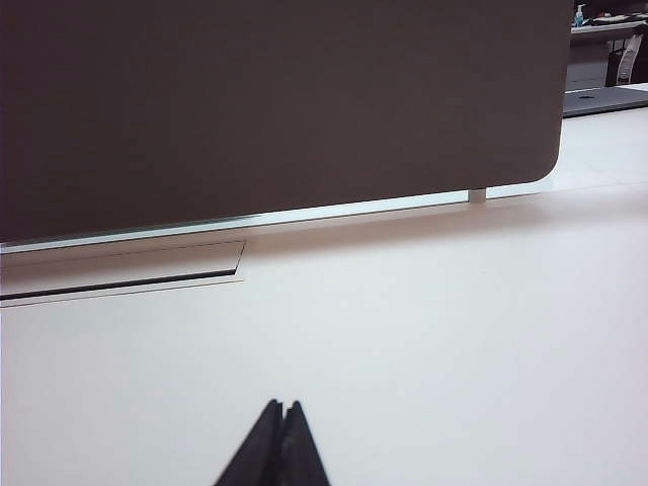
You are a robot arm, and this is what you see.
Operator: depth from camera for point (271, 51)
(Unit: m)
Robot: ~0.520m
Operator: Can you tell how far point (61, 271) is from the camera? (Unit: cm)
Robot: ~58.3cm
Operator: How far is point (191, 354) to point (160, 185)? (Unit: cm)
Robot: ~28.3cm
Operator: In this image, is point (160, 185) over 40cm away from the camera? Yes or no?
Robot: yes
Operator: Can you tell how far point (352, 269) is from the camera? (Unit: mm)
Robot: ~506mm
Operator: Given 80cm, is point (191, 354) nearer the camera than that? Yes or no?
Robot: yes
